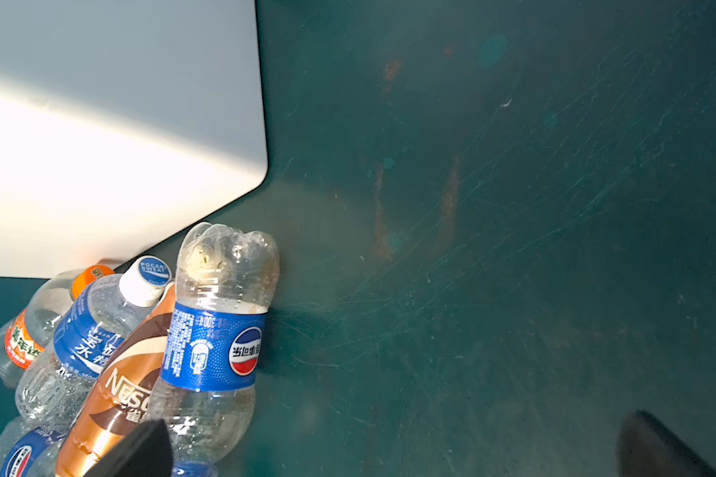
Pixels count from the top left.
If the blue-capped bottle near [226, 267] rolls and bumps the brown bottle near [114, 409], does the brown bottle near [114, 409] get pushed left or right as the camera sees it?
Answer: Left.
To set a cup down right next to the brown bottle near [114, 409], which side of the image should it go on, left or right?
Answer: Left.
Scanning this photo from top to bottom, which of the blue-capped bottle near [226, 267] or the brown bottle near [114, 409] do you reach last?
Answer: The brown bottle.
To measure how far the blue-capped bottle near [226, 267] is from the gripper, holding the tape's zero end at the gripper, which way would the tape run as seen from the camera, right or left?
Answer: Left.
Suppose the image is rotated 180 degrees. Which of the brown bottle near [114, 409] or the blue-capped bottle near [226, 267] would end up nearer the bottom edge?
Answer: The blue-capped bottle.
